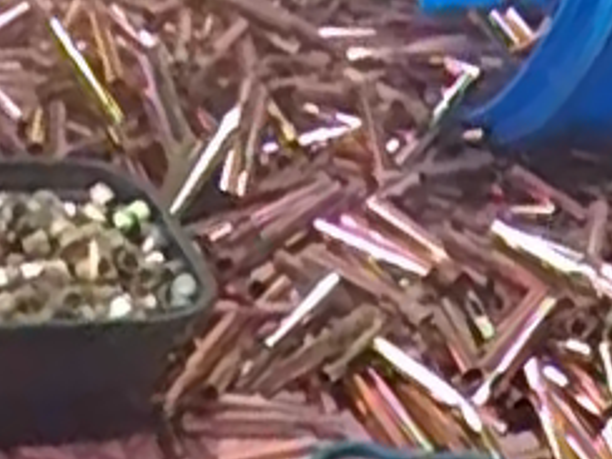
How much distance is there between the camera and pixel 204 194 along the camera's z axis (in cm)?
85.3

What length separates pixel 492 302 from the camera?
785 mm

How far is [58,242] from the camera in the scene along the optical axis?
69.5cm

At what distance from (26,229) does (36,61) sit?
265 millimetres

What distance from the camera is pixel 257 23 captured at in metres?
0.975

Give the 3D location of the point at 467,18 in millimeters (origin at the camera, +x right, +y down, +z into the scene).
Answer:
(115, -149, 992)

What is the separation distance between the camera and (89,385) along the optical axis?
0.652 metres

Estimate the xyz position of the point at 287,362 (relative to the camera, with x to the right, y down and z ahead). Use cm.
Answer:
(-1.0, 6.9, 73.0)

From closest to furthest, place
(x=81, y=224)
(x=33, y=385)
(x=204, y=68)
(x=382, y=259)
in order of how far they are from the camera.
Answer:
(x=33, y=385), (x=81, y=224), (x=382, y=259), (x=204, y=68)

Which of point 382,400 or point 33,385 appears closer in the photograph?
point 33,385

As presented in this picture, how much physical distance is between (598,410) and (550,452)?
0.053m

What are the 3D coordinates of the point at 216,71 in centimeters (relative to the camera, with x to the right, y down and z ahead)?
(-5.9, -10.5, 93.3)

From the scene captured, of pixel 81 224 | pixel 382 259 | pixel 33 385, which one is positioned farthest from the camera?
pixel 382 259

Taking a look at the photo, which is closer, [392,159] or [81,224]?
[81,224]

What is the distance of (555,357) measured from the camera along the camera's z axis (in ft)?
2.513

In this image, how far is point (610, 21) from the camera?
2.644 ft

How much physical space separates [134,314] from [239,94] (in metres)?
0.299

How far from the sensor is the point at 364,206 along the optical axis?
0.826 m

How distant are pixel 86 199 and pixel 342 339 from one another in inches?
6.03

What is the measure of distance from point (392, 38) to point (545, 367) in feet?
1.079

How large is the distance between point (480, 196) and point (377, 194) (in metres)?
0.090

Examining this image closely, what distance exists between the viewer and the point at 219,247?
81.6 cm
